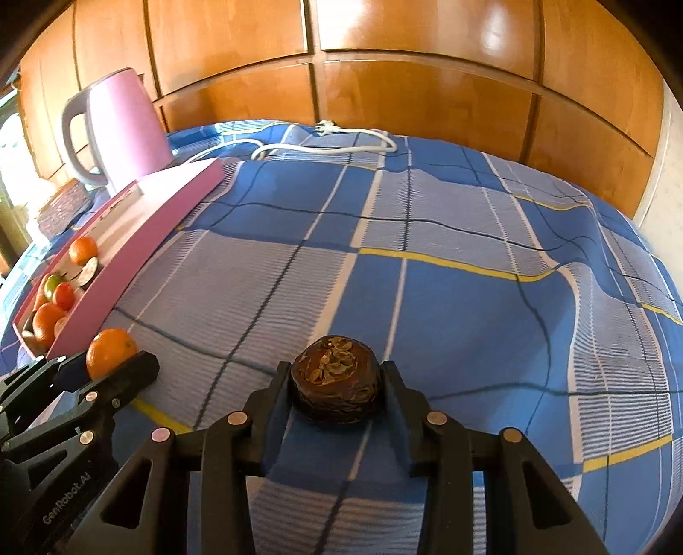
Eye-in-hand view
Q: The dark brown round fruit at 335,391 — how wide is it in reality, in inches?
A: roughly 1.5in
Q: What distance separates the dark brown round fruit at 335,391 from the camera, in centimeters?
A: I'd say 9.8cm.
